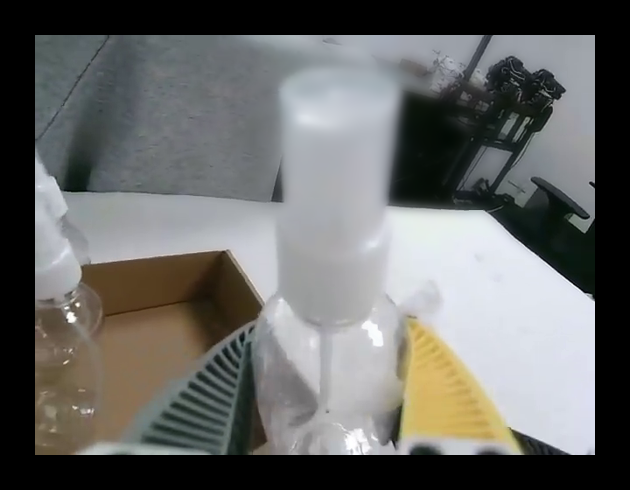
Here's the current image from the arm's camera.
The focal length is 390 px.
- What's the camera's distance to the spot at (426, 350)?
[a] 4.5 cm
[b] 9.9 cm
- b
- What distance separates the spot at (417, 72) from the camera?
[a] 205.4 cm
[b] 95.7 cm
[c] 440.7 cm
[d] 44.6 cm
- a
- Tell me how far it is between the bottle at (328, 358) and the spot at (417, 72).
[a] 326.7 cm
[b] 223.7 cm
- b
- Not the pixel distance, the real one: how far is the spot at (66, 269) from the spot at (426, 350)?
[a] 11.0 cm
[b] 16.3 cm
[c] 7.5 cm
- b
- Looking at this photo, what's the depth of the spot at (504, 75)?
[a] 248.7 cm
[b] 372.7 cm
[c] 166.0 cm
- c
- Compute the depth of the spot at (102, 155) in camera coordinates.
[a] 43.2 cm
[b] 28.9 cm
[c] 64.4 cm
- a
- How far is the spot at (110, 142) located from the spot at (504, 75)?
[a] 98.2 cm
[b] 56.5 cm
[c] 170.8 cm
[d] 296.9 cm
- c
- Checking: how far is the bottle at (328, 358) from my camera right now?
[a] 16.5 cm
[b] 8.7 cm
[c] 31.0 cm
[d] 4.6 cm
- b
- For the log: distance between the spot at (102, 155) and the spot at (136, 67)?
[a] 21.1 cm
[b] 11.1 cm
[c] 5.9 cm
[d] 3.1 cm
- b
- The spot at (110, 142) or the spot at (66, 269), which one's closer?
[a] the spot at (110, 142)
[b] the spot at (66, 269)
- b
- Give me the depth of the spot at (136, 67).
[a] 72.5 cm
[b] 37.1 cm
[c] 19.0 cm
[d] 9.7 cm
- b
